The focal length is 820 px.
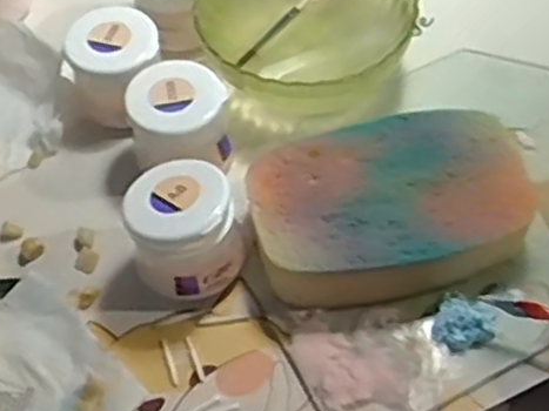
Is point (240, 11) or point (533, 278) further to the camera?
point (240, 11)

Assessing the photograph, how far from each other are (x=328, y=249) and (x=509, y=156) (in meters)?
0.109

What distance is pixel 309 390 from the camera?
0.379 m

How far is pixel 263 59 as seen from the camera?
0.477m

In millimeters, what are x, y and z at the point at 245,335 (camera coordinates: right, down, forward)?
(-14, 63, 400)

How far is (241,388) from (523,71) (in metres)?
0.255

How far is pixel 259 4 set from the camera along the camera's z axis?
1.658 feet

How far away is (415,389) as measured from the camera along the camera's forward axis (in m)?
0.376

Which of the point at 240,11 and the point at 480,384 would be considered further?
the point at 240,11

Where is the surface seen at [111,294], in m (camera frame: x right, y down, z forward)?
(-0.082, 0.045, 0.416)

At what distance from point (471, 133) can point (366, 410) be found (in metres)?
0.152

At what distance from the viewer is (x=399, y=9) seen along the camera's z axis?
47.7 cm

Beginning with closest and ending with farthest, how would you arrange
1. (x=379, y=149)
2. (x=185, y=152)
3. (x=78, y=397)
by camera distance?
(x=78, y=397), (x=379, y=149), (x=185, y=152)

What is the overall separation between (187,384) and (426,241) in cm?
13.1

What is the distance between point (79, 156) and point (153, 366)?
142 mm

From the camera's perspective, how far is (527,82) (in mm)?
482

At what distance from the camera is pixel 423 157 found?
1.351 ft

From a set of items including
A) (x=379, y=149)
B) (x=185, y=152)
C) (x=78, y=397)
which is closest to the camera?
(x=78, y=397)

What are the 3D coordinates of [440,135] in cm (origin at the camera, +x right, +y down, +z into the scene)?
(8.5, -3.6, 41.9)

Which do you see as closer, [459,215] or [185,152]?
[459,215]

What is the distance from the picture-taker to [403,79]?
496 millimetres

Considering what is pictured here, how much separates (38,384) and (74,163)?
0.137 m

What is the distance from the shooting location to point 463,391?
378mm
